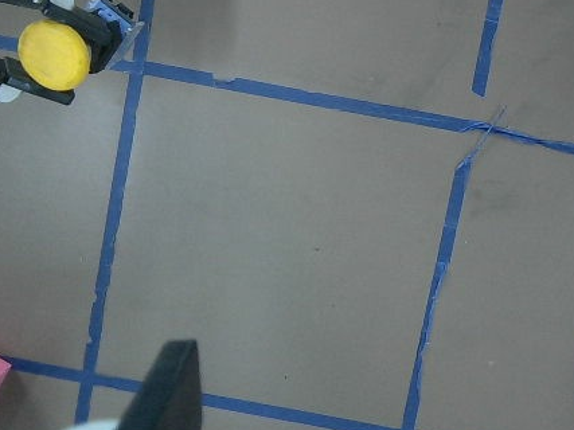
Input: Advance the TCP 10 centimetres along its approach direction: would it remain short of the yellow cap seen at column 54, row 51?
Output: Yes
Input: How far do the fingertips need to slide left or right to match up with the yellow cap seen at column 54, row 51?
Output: 16.2 centimetres to the left
